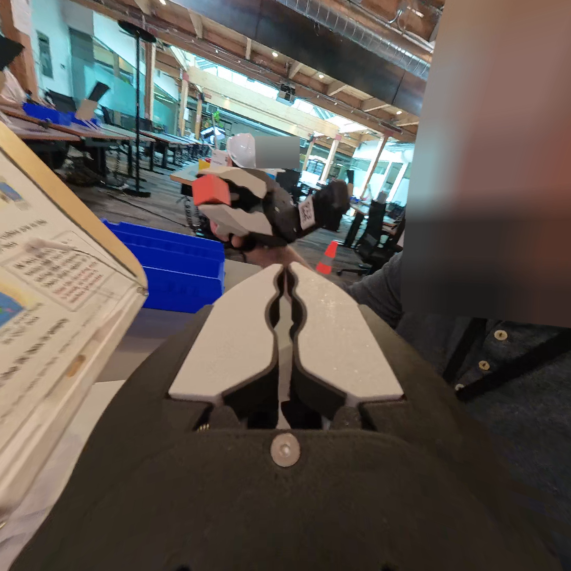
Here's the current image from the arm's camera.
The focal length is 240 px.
The surface at <33, 251> lies at roughly 0.192 m from the camera.
Seen from the camera, of the red cube at <211, 190> and the surface at <89, 132> the further one is the surface at <89, 132>.
A straight line from the surface at <374, 536> to the surface at <70, 195> would be 0.362 m long.
In this image, the depth of the surface at <124, 350> is roughly 0.396 m.
The distance between the camera and the surface at <70, 195> comes out to 0.261 m.
